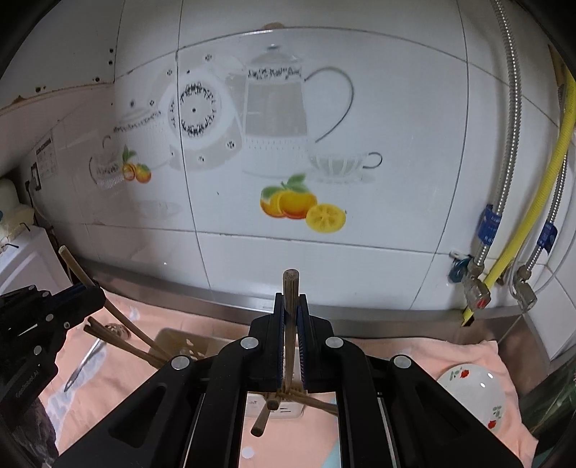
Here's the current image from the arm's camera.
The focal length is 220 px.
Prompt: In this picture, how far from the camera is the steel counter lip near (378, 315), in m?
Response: 0.305

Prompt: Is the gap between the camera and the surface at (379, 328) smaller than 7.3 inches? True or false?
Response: False

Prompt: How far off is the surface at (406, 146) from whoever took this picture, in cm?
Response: 18.9

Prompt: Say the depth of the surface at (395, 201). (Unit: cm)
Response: 22.3

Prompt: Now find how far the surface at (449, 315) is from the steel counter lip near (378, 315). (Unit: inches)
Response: 5.4

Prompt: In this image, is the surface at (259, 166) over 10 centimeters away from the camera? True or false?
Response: True

